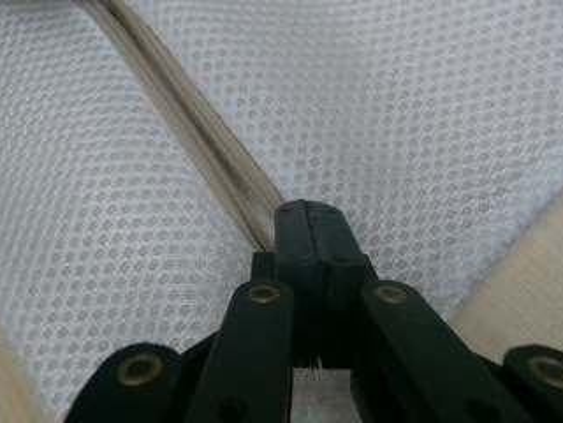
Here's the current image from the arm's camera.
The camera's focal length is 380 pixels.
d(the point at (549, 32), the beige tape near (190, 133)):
0.114 meters
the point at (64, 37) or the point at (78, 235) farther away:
the point at (64, 37)
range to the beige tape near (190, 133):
0.117 meters
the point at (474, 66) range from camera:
0.119 meters
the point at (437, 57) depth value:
0.121 meters
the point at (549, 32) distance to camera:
0.118 meters
